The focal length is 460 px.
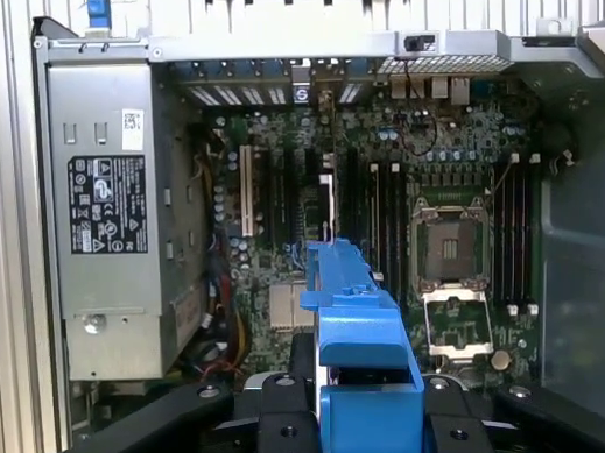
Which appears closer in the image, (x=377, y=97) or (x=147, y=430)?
(x=147, y=430)

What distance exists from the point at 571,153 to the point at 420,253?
16.1 centimetres

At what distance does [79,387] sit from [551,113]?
1.509ft

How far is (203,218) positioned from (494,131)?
293mm

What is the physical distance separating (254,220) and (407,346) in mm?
343

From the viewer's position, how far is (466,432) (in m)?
0.095

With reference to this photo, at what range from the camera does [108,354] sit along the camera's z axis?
0.311m

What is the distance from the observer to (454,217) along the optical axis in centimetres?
45.0

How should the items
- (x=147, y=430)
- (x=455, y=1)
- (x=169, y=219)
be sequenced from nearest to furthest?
1. (x=147, y=430)
2. (x=169, y=219)
3. (x=455, y=1)

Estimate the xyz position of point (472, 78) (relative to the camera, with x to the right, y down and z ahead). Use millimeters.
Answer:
(158, -137, 421)

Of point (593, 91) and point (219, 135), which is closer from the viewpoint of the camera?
point (593, 91)

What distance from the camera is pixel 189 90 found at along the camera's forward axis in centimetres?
35.7

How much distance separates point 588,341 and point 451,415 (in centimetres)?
35.8

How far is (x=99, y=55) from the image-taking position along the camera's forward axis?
0.287 m

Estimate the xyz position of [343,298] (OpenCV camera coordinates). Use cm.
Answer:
(1.1, 2.0, 12.7)

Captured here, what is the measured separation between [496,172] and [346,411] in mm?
400

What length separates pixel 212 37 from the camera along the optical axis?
28.7cm

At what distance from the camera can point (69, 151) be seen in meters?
0.297

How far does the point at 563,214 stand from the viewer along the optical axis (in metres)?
0.422

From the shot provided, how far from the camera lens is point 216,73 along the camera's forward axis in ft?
1.071

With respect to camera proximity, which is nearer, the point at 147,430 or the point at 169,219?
the point at 147,430

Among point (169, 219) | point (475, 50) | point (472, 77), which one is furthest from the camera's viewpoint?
point (472, 77)

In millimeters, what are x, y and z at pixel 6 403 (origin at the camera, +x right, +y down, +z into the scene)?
(-314, 188, 493)
